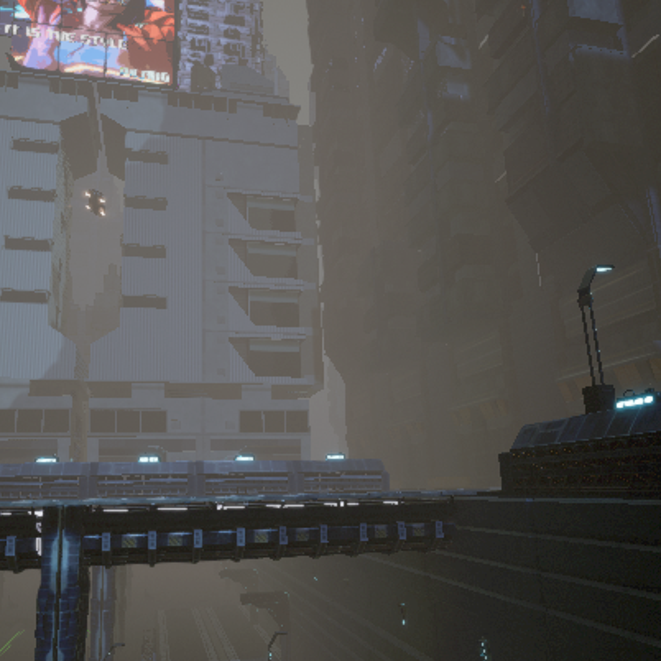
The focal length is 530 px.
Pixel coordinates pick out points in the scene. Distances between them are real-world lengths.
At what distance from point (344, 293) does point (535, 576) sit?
51851 millimetres

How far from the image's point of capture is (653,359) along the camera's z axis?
28441 mm

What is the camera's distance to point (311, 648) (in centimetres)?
3148

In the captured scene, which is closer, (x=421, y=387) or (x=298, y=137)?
(x=421, y=387)

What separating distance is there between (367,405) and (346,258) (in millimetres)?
18089

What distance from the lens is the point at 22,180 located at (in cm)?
5632

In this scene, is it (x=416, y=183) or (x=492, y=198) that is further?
(x=416, y=183)

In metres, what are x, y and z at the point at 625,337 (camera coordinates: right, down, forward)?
(15.43, 0.63, 30.83)

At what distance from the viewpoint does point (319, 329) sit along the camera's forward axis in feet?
216

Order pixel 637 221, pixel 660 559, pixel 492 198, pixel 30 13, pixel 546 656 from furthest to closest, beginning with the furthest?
pixel 30 13 > pixel 492 198 > pixel 637 221 > pixel 546 656 > pixel 660 559

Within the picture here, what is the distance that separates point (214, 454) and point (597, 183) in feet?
134

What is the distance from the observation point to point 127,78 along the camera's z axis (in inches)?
2523

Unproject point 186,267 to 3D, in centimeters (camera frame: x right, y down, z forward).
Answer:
(-1678, -709, 5953)

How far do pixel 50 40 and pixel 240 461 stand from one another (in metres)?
59.7

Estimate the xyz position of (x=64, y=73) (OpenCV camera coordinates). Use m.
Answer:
(-31.51, -30.03, 61.37)

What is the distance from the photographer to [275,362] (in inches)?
2372

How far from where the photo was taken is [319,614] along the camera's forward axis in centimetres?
3037

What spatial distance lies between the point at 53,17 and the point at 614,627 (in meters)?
78.4

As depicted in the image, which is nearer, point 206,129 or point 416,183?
point 416,183

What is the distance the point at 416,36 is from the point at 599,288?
2889cm

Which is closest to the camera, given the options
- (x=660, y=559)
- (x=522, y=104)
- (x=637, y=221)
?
(x=660, y=559)

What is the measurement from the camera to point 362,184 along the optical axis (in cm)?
6970

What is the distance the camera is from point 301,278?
221 feet
